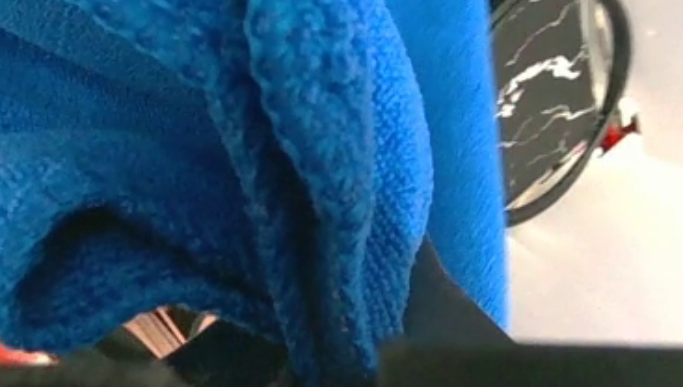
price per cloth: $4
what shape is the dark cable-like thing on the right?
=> a curved loop or arc
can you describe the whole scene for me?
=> soft, fuzzy blue cloth fills most of the left and middle of the view, hanging in thick folds. to the right there's a pale surface with a black and white marbled item, a dark curved cable-like piece and a bit of red. some blurry dark shapes run along the bottom edge.
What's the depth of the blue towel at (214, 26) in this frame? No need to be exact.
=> 0.08 m.
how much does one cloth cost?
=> $4
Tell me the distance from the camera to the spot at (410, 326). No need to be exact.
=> 0.09 m.
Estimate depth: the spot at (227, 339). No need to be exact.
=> 0.09 m.
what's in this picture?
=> a close-up of bunched-up blue fabric, with a black and white marbled thing and a dark curved cable or tube off to the right.
